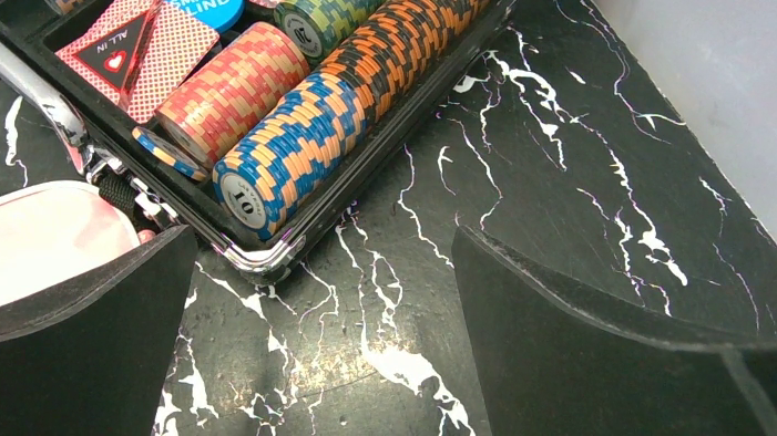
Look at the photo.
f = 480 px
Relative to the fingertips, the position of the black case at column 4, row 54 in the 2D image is higher.
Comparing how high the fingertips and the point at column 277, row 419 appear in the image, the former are higher.
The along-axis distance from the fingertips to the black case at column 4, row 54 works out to 97mm.
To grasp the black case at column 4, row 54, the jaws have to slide left.
